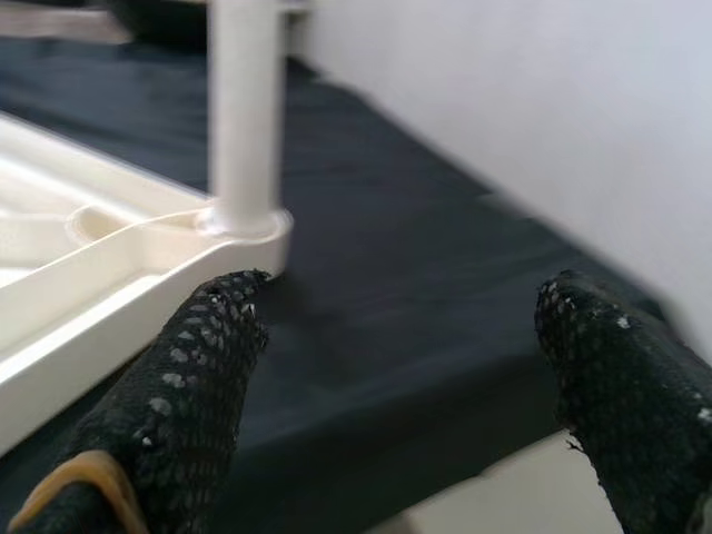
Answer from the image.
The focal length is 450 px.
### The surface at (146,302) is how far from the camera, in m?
0.237 m

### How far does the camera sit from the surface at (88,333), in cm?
21.3 cm

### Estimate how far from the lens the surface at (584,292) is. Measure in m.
0.083 m

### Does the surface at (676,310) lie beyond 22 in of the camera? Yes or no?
No

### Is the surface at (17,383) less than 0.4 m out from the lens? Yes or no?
Yes

